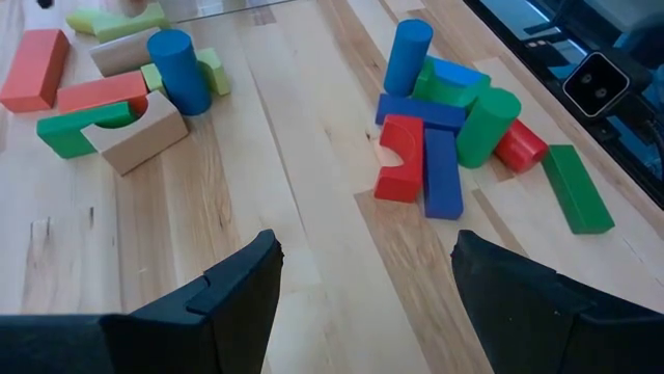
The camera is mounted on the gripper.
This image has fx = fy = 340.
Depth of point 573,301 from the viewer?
Approx. 62 mm
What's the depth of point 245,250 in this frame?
Approx. 88 mm
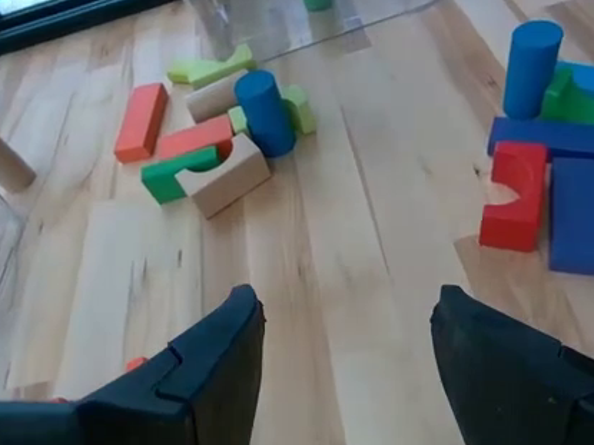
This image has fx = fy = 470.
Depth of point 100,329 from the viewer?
Approx. 309 mm
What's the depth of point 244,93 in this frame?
Approx. 328 mm
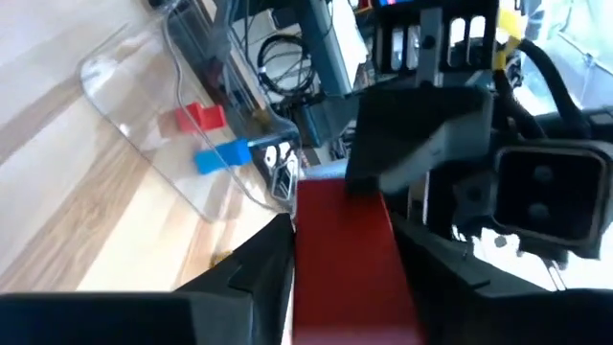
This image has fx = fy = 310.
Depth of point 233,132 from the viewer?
Approx. 488 mm
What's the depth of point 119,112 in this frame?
Approx. 298 mm
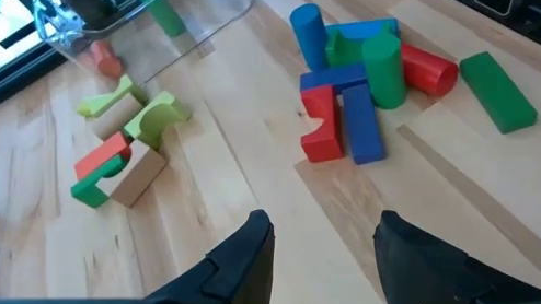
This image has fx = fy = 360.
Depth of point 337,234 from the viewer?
Approx. 264 mm
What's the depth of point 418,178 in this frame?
Approx. 263 mm
